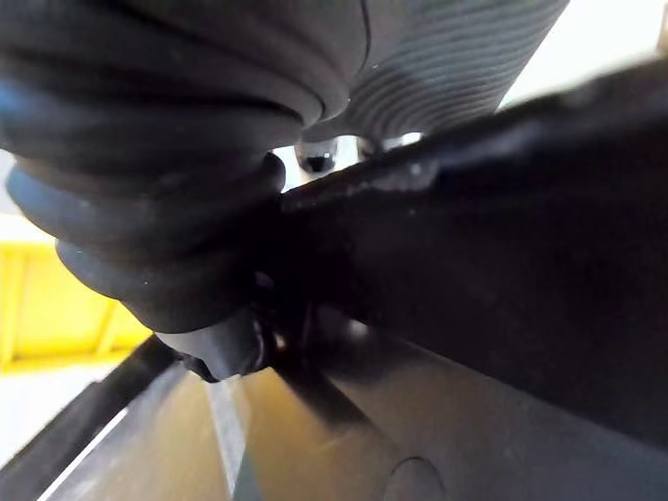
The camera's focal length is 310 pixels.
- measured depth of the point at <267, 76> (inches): 1.9
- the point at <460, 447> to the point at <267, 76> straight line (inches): 2.7
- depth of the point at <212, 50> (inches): 1.6
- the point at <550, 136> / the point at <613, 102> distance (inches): 0.3
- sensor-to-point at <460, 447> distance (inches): 2.2
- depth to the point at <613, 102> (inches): 1.5
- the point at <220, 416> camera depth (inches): 4.0
